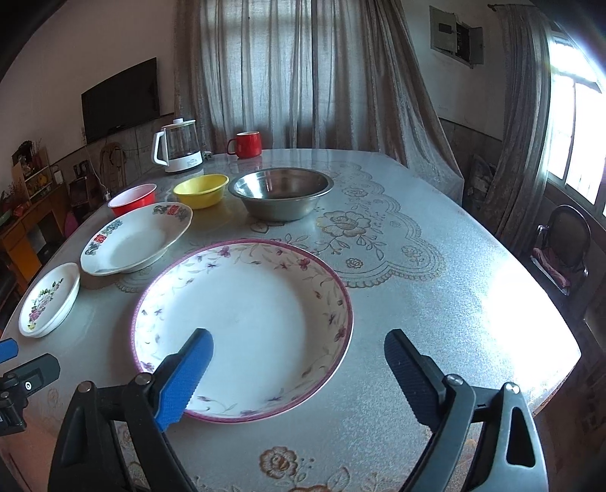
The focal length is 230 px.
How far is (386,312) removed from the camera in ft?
0.739

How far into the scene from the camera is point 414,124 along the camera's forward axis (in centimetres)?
143.9

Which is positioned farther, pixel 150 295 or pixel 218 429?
pixel 150 295

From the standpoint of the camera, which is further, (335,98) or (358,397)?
(335,98)

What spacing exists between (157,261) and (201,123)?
6.008 feet

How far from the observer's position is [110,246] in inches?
11.46

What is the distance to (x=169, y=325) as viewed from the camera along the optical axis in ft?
0.655

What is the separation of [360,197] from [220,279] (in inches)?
13.02

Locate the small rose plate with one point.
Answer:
(49, 298)

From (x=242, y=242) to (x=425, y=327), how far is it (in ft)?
0.744

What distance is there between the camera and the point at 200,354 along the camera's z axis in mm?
95

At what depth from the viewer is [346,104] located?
147.4 cm

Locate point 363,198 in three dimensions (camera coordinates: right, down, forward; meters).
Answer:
(0.133, -0.135, 0.451)

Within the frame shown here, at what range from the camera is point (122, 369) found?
0.524 ft

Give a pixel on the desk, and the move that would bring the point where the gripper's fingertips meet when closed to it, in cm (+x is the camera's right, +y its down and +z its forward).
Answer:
(435, 302), offset (15.7, 0.8, 10.3)

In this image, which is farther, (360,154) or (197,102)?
(197,102)

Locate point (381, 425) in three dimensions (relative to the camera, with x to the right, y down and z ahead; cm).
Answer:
(6.3, 12.2, 13.7)

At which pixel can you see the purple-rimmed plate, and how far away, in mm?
[242,325], 206 mm

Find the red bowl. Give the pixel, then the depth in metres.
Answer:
(132, 195), 0.410 metres

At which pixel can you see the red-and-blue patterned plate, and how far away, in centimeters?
(138, 238), 32.2 centimeters

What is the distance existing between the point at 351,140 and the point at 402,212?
4.978ft

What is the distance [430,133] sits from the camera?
149.3 cm
